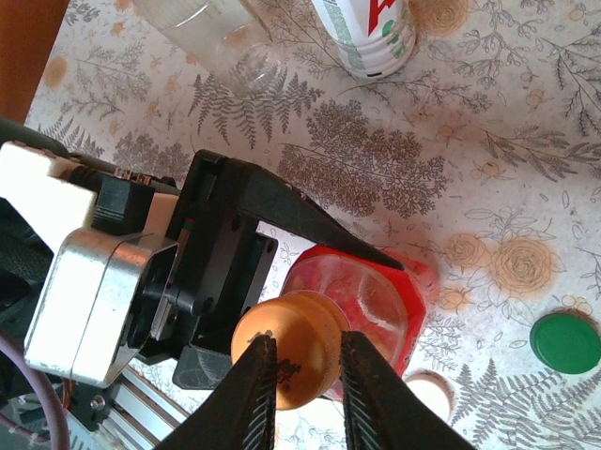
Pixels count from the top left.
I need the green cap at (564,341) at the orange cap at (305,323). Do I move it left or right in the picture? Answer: Left.
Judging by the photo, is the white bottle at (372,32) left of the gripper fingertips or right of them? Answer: Right.
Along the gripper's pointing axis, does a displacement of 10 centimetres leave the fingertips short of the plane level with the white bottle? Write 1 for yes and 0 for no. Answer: 1
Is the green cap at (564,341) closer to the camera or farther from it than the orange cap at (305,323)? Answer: Farther.
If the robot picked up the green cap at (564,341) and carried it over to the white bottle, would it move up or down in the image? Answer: Up.
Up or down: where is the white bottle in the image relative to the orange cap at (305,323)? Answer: Up.
